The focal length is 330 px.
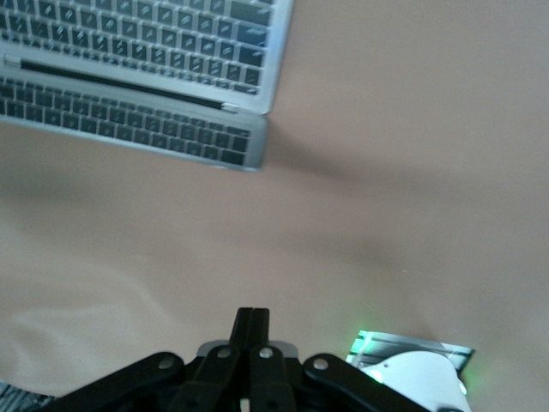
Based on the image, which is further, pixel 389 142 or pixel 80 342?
pixel 80 342

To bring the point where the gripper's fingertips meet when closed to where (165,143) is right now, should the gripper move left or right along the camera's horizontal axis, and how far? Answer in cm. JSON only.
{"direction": "left", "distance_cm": 11.4}

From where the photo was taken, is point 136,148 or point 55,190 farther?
point 55,190

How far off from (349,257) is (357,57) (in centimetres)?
24.9

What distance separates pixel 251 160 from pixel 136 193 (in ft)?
0.489

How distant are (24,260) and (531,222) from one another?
680 mm

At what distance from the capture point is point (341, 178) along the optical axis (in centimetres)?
39.7

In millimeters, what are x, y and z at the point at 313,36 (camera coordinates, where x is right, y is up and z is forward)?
(37, 170, 328)

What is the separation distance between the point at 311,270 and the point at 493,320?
301mm

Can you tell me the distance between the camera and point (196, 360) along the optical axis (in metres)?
0.119

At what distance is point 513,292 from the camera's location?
1.575ft

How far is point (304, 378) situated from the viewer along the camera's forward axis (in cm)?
10.7

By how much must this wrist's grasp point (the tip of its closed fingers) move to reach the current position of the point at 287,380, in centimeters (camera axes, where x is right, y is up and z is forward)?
(1.4, 0.8, -6.4)

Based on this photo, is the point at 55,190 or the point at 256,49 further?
the point at 55,190

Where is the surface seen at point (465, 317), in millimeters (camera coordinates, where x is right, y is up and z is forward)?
(288, -167, 501)

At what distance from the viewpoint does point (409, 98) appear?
0.356 metres

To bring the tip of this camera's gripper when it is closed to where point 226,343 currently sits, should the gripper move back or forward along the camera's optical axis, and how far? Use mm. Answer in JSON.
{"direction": "back", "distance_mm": 39}

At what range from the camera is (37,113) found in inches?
14.12

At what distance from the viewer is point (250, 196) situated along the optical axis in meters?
0.408

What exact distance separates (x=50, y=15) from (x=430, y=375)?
647 mm

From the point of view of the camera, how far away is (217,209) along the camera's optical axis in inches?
16.38

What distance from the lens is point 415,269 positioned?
1.508 ft

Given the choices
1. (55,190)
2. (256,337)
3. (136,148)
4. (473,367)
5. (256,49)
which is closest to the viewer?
(256,337)

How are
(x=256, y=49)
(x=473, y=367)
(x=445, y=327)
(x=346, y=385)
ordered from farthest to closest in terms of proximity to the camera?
1. (x=473, y=367)
2. (x=445, y=327)
3. (x=256, y=49)
4. (x=346, y=385)

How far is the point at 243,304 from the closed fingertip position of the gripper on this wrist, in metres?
0.335

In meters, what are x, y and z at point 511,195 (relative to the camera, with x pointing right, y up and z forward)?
(0.292, 0.015, 0.409)

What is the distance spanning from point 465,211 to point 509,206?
0.184ft
